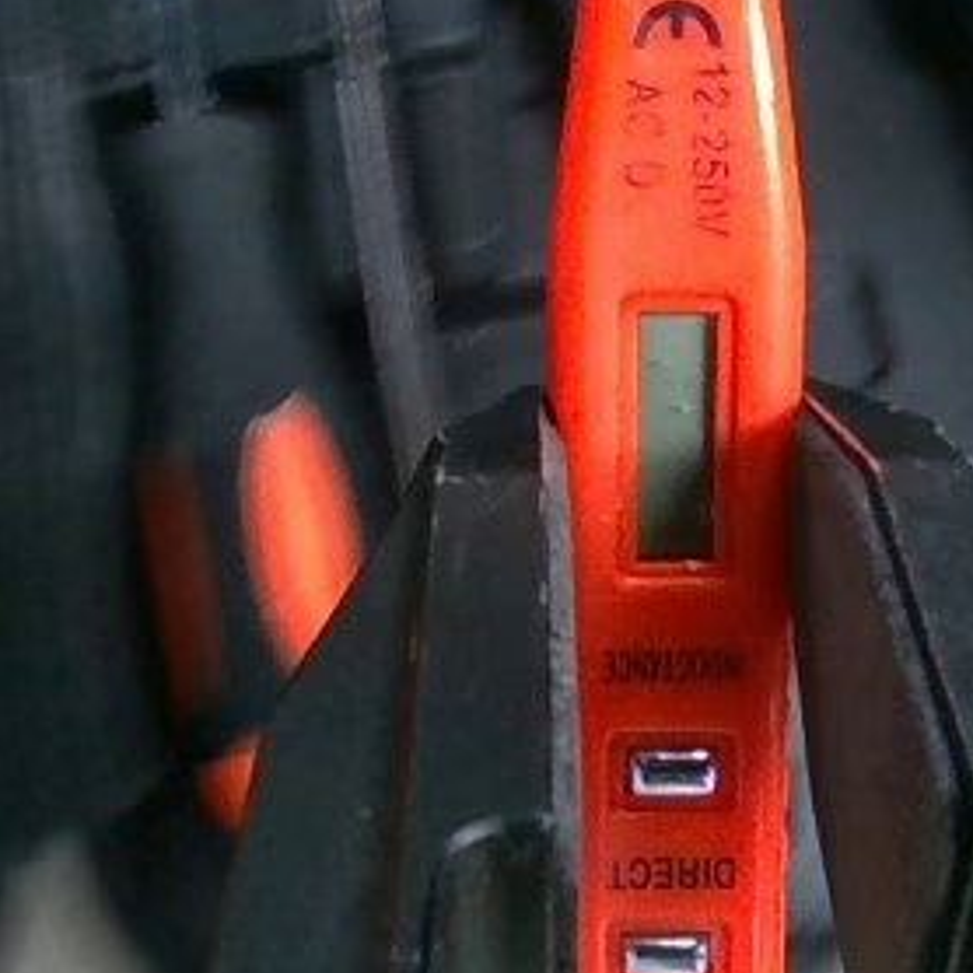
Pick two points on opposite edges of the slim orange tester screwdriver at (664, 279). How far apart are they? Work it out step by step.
Physical span ≈ 1.6 cm
Edges: (551, 279), (806, 279)
Apparent span = 806 - 551 = 255 px
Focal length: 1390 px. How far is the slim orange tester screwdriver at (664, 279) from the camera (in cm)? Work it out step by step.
Distance = focal length × physical span / apparent span = 1390 × 1.6 / 255 = 8.7 cm
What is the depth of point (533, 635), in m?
0.067
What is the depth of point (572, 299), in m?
0.090
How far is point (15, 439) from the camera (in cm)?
14.6
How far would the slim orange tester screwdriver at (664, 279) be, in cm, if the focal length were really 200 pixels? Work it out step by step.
Distance = focal length × physical span / apparent span = 200 × 1.6 / 255 = 1.3 cm
